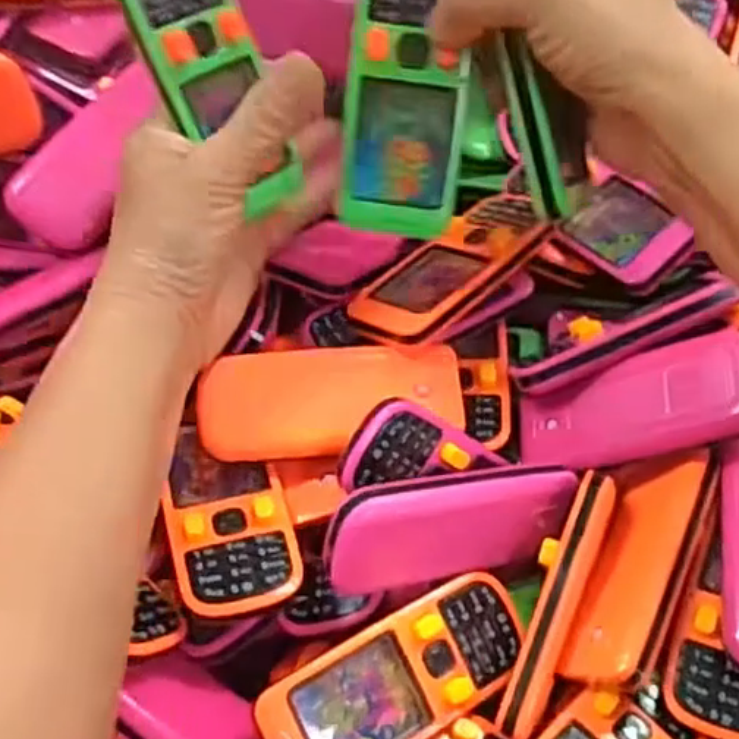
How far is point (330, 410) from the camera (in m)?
0.35
